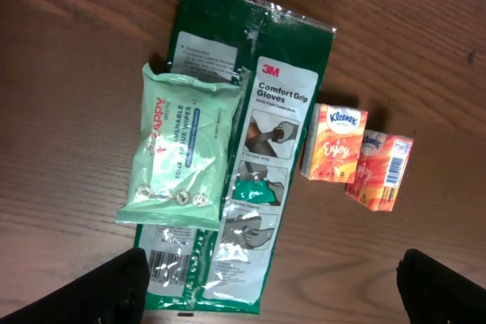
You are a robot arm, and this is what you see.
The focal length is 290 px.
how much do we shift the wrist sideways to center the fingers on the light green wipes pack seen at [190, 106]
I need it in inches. left: 2.5
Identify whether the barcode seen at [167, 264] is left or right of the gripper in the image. left
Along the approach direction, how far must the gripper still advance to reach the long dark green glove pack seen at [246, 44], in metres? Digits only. 0.198
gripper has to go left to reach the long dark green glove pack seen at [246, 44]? Yes
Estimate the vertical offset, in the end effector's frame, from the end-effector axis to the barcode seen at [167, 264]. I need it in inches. down: 5.2
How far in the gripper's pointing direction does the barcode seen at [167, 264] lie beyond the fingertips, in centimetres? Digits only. 13.1
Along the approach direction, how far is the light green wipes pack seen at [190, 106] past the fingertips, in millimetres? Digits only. 151
